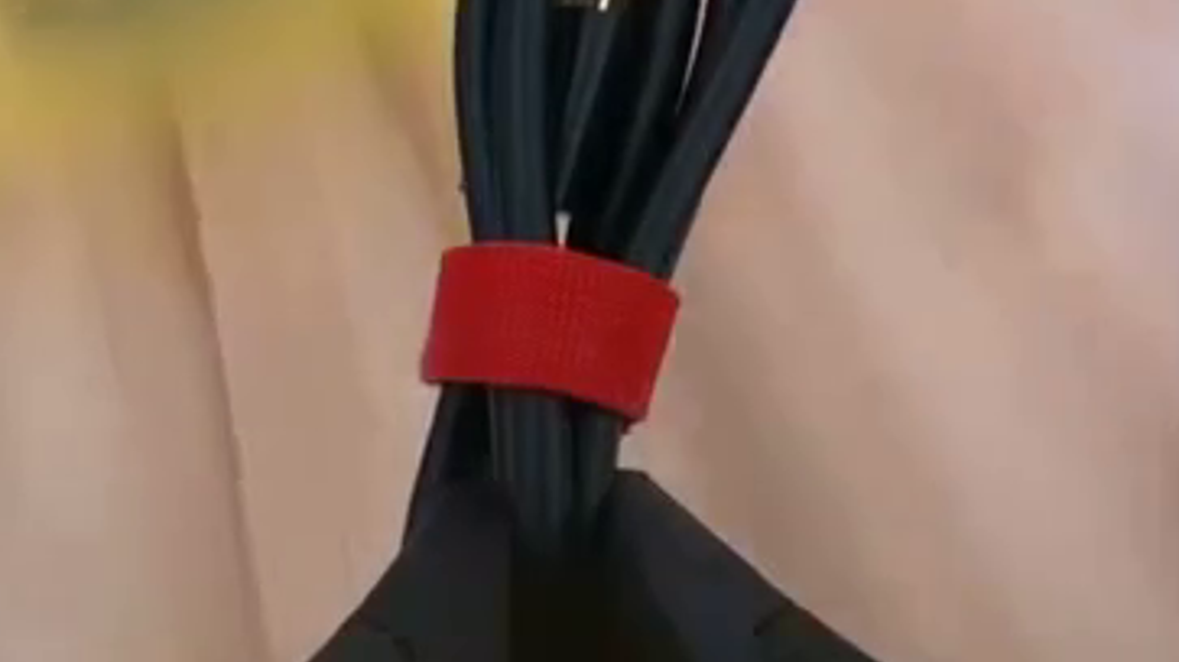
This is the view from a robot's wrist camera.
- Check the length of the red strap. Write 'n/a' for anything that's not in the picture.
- 2.3 centimeters
